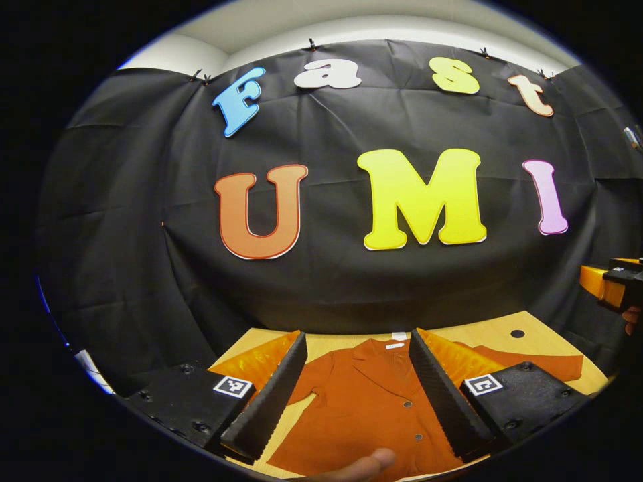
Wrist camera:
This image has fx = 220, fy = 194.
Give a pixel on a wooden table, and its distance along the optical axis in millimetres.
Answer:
(496, 335), 422 mm
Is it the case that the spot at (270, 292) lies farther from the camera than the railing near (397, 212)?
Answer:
I can't find the railing in this picture.
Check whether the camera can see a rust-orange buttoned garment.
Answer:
Yes
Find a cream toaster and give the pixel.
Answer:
I can't spot any cream toaster.
